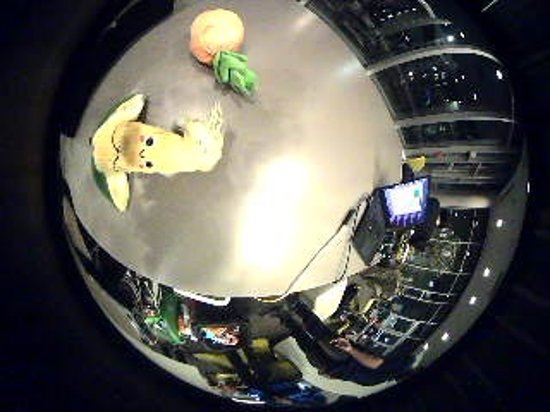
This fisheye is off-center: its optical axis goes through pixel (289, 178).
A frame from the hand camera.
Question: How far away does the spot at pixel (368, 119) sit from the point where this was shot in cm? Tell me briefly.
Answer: Roughly 46.8 cm.

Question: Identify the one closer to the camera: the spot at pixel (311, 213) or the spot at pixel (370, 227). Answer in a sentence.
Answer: The spot at pixel (311, 213) sits closer.

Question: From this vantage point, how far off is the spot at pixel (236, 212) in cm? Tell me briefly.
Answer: About 19.3 cm.

